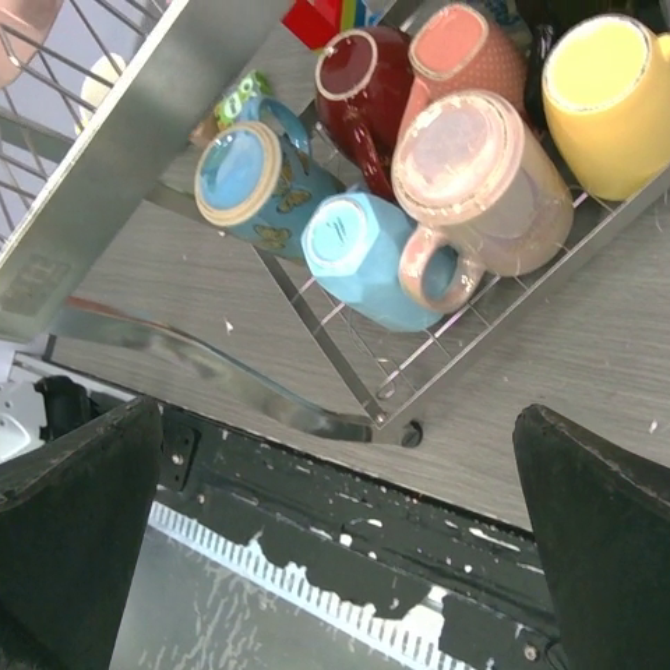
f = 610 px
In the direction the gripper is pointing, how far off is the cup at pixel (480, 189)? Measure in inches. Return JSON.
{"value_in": 7.8}
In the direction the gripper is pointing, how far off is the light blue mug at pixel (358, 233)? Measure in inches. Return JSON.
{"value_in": 8.7}
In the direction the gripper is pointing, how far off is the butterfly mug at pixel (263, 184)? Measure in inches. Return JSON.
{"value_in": 11.2}
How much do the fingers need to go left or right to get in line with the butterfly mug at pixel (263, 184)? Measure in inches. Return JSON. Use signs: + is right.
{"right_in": -2.3}
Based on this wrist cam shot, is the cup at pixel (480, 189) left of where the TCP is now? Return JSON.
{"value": false}
